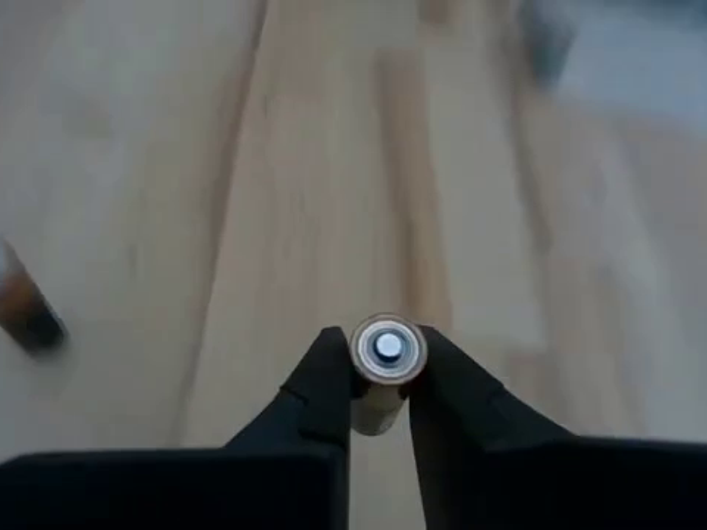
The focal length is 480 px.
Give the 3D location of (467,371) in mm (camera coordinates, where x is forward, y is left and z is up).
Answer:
(83, -19, -18)

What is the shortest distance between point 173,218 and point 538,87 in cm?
22.4

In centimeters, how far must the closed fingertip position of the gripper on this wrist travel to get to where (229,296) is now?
7.9

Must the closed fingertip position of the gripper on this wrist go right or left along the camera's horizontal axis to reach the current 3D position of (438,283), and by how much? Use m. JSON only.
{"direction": "right", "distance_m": 0.030}

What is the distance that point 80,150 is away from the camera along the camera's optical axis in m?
0.19

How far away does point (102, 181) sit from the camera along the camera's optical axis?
0.18 metres

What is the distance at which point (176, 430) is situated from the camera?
0.14 m

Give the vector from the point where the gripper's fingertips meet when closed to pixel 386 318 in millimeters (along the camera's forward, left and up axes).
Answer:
(-19, -2, 9)

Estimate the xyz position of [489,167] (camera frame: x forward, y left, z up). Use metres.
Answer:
(0.241, -0.067, 0.048)

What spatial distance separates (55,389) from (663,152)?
1.052ft

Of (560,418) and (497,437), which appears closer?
(497,437)

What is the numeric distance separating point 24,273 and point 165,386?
0.05 metres

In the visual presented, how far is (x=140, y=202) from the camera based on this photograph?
7.15 inches

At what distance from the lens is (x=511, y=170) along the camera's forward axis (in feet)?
0.80

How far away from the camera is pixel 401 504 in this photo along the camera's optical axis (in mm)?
149

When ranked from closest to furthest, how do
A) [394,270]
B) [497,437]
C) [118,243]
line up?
1. [497,437]
2. [118,243]
3. [394,270]

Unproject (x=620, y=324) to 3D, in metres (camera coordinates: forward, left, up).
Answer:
(0.209, -0.113, -0.025)

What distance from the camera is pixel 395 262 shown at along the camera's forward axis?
0.20m

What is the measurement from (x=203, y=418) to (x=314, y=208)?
95 mm

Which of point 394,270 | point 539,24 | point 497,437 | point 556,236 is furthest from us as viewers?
point 539,24

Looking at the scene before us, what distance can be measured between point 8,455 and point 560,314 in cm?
20.1

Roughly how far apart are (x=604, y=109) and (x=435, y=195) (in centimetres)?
14.4

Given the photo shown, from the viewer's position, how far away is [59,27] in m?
0.22

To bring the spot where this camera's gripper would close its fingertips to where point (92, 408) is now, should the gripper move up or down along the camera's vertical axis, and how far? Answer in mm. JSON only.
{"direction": "down", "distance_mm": 25}

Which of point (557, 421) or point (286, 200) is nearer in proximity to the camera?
point (557, 421)

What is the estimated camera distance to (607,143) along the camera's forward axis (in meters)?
0.28

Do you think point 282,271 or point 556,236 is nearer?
point 282,271
